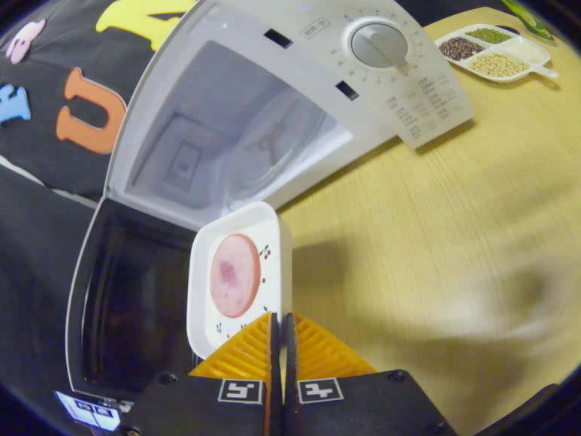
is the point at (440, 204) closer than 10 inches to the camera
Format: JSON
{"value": true}

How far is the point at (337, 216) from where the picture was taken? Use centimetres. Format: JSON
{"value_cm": 27.0}

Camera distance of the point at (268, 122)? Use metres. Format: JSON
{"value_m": 0.397}

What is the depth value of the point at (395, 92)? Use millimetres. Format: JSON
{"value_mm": 142}

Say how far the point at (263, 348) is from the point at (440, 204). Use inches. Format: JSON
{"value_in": 7.1}

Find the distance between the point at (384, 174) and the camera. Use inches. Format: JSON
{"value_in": 9.4}

